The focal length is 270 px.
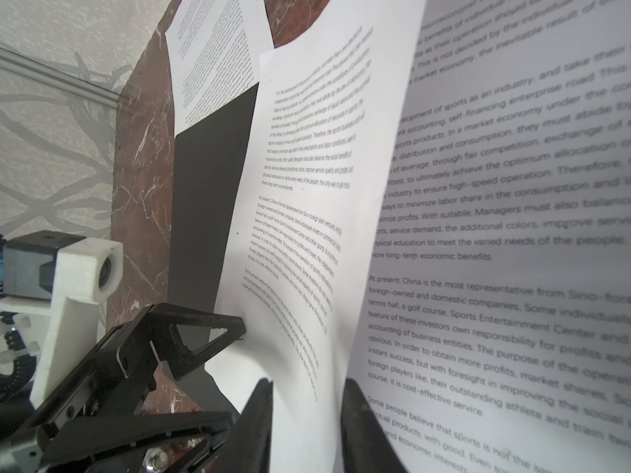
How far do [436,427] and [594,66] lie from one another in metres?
0.154

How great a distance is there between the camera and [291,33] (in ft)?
0.731

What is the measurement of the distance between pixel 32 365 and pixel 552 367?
0.272 m

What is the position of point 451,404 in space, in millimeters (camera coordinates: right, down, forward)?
(63, 73, 126)

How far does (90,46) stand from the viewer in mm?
551

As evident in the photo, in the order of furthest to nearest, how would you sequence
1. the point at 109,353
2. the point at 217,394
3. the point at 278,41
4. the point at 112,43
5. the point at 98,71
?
the point at 98,71
the point at 112,43
the point at 217,394
the point at 278,41
the point at 109,353

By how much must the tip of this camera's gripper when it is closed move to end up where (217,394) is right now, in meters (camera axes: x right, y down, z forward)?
(-0.092, 0.096, 0.165)

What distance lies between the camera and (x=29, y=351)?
0.151 meters

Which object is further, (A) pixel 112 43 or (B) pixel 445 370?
(A) pixel 112 43

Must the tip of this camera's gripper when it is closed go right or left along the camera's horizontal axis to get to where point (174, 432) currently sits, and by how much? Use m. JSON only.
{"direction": "left", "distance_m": 0.065}

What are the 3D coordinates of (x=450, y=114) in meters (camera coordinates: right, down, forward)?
(0.066, -0.056, 0.135)

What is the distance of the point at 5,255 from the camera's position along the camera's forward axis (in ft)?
0.425

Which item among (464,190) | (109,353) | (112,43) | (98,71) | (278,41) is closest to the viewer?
(464,190)

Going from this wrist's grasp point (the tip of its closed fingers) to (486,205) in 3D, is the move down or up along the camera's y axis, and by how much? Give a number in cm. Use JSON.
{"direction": "up", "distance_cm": 6.4}

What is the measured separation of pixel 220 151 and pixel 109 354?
200 mm

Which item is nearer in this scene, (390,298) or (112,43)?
(390,298)

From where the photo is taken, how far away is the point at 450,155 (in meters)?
0.134

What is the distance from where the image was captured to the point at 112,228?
23.27 inches

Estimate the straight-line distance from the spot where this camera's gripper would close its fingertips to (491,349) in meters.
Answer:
0.085

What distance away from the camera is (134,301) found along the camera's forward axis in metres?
0.454

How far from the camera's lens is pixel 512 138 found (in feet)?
0.390

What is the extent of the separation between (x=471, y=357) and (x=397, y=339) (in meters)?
0.034

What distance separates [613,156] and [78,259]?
0.239m

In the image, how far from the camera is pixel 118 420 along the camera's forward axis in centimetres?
12.6

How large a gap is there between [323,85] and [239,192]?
120 mm

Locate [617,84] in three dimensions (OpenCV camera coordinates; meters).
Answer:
(0.106, -0.050, 0.100)

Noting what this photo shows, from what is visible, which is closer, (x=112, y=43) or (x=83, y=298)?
(x=83, y=298)
